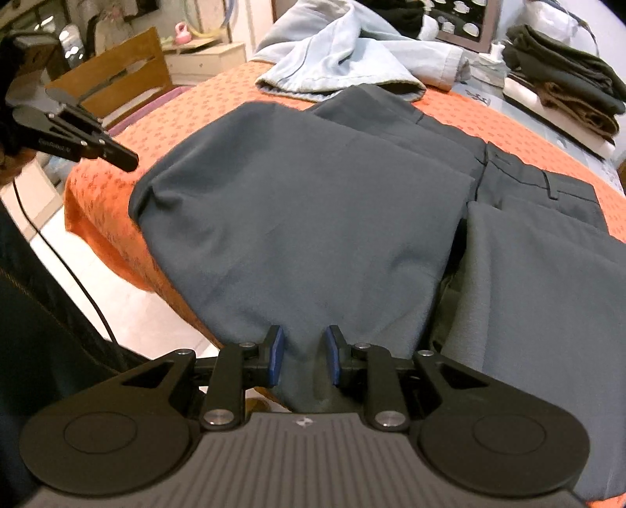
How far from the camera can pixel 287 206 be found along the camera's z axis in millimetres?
210

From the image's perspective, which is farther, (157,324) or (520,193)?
(157,324)

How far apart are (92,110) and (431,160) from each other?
0.93 meters

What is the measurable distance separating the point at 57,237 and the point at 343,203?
201.7 centimetres

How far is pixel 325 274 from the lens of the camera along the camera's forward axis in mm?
181

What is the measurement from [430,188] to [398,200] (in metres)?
0.03

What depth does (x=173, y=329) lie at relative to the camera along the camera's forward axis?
1.01 meters

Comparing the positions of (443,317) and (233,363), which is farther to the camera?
(443,317)

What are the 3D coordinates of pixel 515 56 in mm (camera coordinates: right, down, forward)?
(406, -406, 343)

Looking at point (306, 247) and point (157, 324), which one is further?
point (157, 324)

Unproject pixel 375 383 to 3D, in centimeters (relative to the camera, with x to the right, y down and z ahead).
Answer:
(1.8, 3.1, 7.0)

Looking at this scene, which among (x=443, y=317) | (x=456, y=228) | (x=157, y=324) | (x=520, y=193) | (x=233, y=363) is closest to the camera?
(x=233, y=363)

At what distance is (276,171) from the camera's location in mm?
231

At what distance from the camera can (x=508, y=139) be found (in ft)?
1.05

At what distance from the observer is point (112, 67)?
0.59m

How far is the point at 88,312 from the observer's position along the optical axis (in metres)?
1.03

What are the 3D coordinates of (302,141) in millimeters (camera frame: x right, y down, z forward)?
(-4, -111, 246)

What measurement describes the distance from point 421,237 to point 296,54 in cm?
42.5

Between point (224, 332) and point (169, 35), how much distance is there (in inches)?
163.52

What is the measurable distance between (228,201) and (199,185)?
3.1cm

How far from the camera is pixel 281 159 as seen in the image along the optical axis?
0.781 feet

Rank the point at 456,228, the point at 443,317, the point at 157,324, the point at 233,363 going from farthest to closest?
1. the point at 157,324
2. the point at 456,228
3. the point at 443,317
4. the point at 233,363

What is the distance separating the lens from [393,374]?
7.5 centimetres
